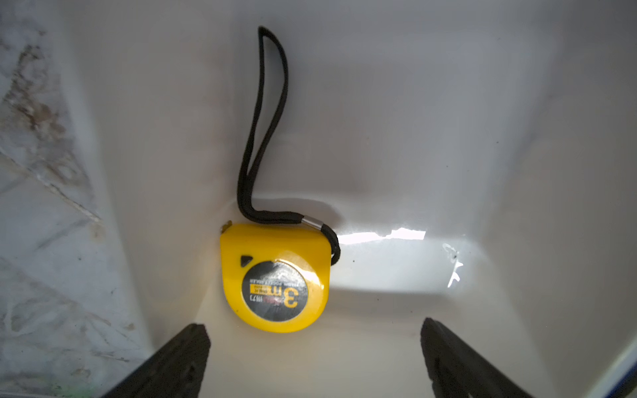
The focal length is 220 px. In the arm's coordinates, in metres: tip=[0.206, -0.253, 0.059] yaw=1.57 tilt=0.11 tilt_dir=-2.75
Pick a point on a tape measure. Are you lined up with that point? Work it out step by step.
Tape measure: pixel (277, 260)
Spot straight below the gripper: (316, 295)
Offset right in the picture ≈ -0.020 m
Offset up in the picture ≈ 0.018 m
Picture right, in the arm's axes = (cos(yaw), sin(yaw)) = (cos(1.57), sin(1.57)) = (0.001, 1.000)
Picture up, in the arm's axes = (-sin(yaw), cos(yaw)) = (-1.000, 0.001)
Move = offset right × picture right + offset up × picture up = -0.020 × (0.001, 1.000) + 0.018 × (-1.000, 0.001) = (-0.018, -0.020) m
Target = tip + move = (0.206, -0.253) + (-0.018, -0.020) = (0.188, -0.273) m
Length of the move = √((-0.018)² + (-0.020)²) = 0.027 m
Lined up (within 0.02 m)? 0.027 ≥ 0.02, so no
